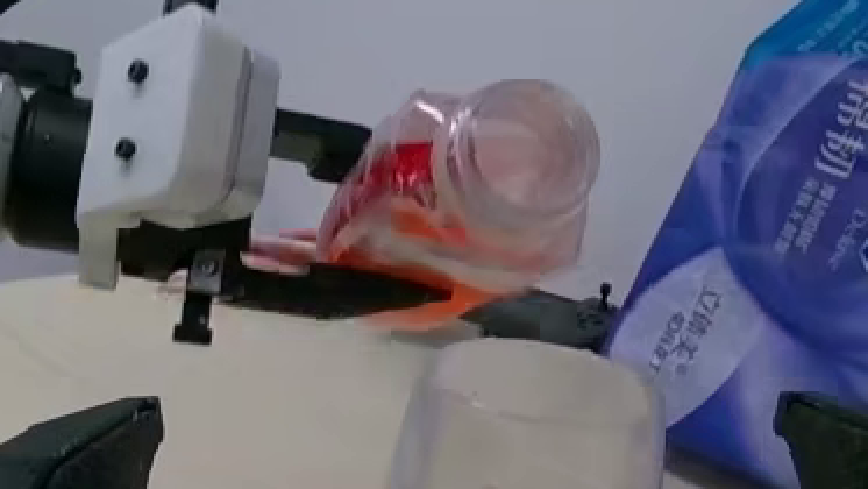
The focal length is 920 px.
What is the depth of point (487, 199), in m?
0.239
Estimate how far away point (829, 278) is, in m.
0.541
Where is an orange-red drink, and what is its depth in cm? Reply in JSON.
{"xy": [396, 231], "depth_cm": 26.0}
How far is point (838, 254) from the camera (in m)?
0.541
